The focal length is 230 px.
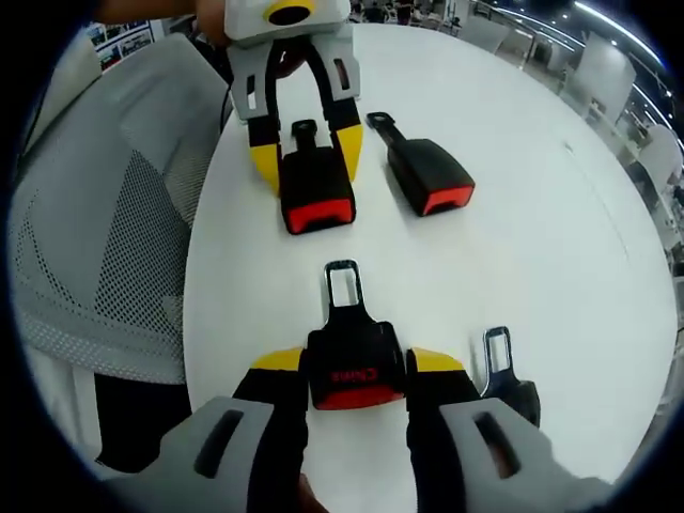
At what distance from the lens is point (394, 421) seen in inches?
4.29

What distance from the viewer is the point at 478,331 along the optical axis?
13.4 centimetres

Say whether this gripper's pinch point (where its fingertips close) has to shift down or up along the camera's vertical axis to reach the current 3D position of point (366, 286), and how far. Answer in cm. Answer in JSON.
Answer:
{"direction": "up", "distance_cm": 4.2}

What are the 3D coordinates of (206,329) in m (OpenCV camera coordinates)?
(-0.100, 0.051, 0.133)

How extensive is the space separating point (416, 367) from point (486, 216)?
163mm

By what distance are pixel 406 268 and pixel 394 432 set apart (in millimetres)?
111

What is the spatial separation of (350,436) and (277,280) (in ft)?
0.375

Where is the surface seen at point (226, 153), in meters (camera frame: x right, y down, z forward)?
(-0.148, -0.126, 0.225)

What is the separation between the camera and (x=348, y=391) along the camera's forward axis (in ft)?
0.324

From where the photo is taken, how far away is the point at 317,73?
12.5cm

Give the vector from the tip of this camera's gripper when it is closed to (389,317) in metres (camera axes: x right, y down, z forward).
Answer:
(0.023, -0.023, 0.015)

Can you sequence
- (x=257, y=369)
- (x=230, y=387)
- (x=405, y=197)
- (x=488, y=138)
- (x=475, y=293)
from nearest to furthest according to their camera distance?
(x=257, y=369)
(x=230, y=387)
(x=475, y=293)
(x=405, y=197)
(x=488, y=138)

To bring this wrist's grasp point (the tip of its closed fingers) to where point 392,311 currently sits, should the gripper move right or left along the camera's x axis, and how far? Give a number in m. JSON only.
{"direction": "right", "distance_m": 0.025}

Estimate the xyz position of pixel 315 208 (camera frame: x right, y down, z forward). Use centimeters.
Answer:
(-2.1, -3.2, 14.5)

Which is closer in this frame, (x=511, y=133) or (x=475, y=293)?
(x=475, y=293)

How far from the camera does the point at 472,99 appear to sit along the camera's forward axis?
0.995ft

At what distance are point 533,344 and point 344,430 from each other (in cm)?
15.5

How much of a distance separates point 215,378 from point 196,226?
0.135 metres

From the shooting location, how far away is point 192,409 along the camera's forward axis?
10.4 cm

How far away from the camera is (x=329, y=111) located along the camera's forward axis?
140 mm

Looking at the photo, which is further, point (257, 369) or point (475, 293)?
point (475, 293)

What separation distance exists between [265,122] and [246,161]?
0.328 ft

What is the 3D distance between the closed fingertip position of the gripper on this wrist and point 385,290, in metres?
0.051

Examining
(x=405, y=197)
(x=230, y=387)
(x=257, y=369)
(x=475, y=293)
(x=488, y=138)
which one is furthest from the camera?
(x=488, y=138)

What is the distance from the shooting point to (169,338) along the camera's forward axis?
0.423 feet

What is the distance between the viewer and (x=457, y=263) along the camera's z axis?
6.27 inches

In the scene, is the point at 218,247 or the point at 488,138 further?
the point at 488,138
